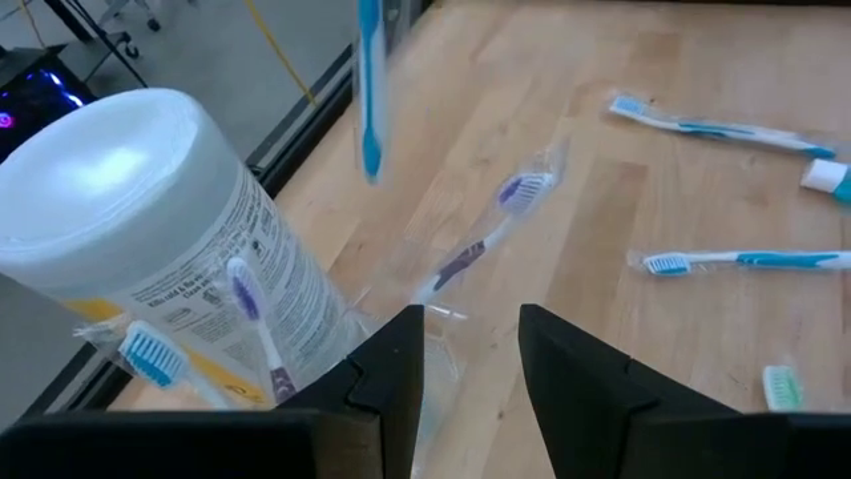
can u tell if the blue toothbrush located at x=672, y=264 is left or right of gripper Right.
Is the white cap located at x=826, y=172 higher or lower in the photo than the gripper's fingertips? Higher.
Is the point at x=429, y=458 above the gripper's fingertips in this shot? No.
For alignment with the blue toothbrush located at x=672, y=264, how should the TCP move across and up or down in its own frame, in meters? Right by 0.171 meters and down by 0.068 meters.
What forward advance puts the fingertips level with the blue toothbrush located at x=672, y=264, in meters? About 0.201 meters.
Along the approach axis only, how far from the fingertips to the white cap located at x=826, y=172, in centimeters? About 23.6 centimeters.
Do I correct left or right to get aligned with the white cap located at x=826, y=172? Right.
